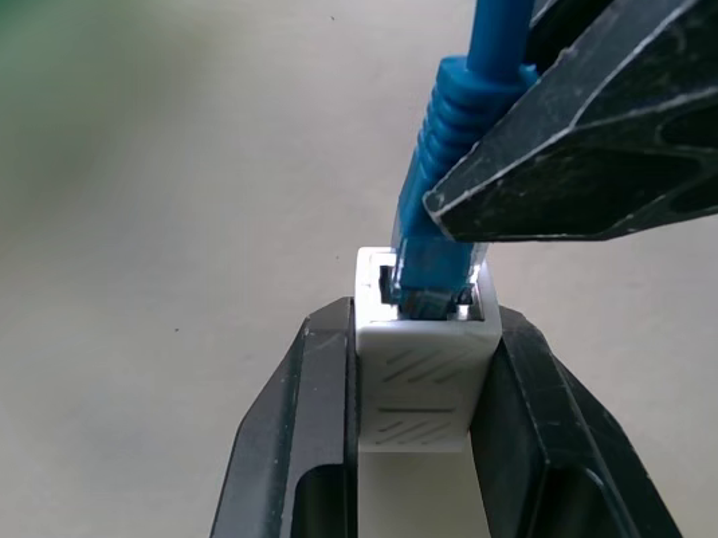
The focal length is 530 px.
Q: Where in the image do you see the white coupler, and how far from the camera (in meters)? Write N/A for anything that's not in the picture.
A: [422, 365], 0.08 meters
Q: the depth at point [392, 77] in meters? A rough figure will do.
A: 0.14 meters
